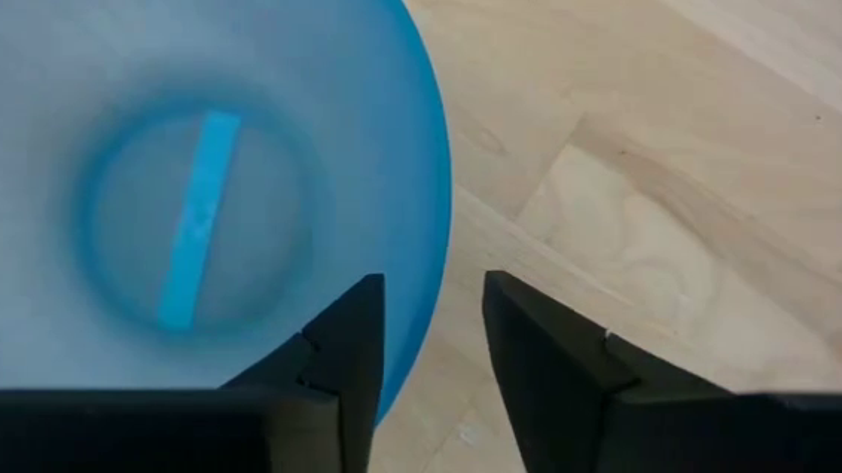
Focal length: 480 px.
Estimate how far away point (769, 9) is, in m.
0.165
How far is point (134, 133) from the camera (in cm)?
16.4
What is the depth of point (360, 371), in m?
0.070
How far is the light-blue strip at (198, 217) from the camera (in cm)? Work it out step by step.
Actual size ≈ 7.6 cm
Edge pixels: (172, 328), (224, 111)
Apparent size = sqrt((224 - 172)^2 + (328 - 111)^2) = 223 px
Depth = focal length * actual size / apparent size = 480 * 7.6 / 223 = 16.4 cm
